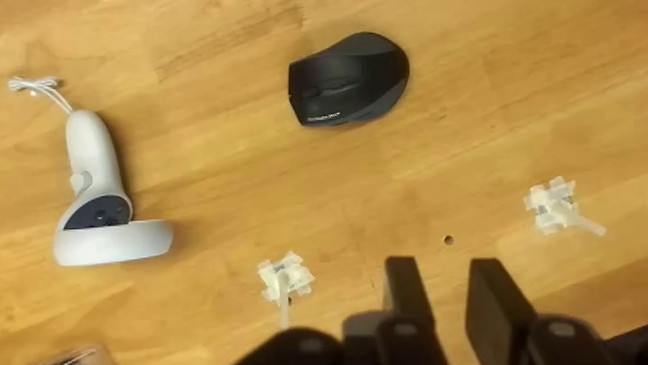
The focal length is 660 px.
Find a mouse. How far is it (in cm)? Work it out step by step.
Location: (351, 79)
Edge pixels: (294, 109), (407, 56)
Span in pixels = √((407 − 294)² + (109 − 56)²) = 125 px
Real span ≈ 10.5 cm
Depth = focal length × real span / span in pixels = 660 × 10.5 / 125 = 55.4 cm
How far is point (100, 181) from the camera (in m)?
0.542
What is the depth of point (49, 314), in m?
0.606
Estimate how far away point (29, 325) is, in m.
0.608
